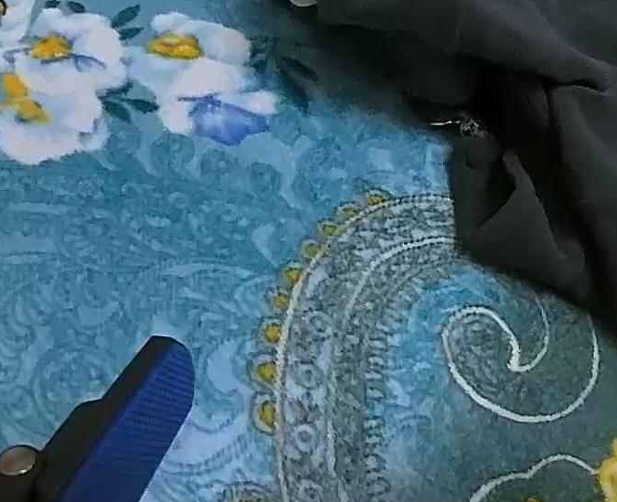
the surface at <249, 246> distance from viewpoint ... 24.9cm.
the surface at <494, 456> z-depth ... 21.9cm.
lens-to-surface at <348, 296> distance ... 24.5cm.
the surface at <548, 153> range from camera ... 25.9cm.
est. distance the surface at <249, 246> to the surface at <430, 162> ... 11.1cm.
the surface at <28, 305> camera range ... 21.7cm.
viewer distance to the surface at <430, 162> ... 29.2cm.
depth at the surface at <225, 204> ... 25.8cm.
